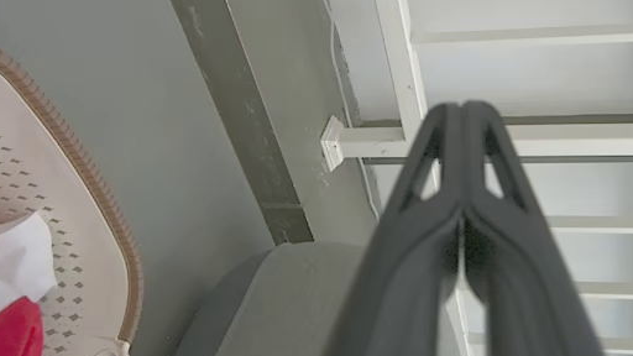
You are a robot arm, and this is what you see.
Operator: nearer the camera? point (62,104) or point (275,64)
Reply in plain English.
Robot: The closer one is point (62,104).
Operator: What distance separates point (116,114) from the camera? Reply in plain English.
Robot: Close to 70.3 centimeters.
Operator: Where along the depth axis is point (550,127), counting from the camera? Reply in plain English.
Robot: 93.9 centimeters, roughly.
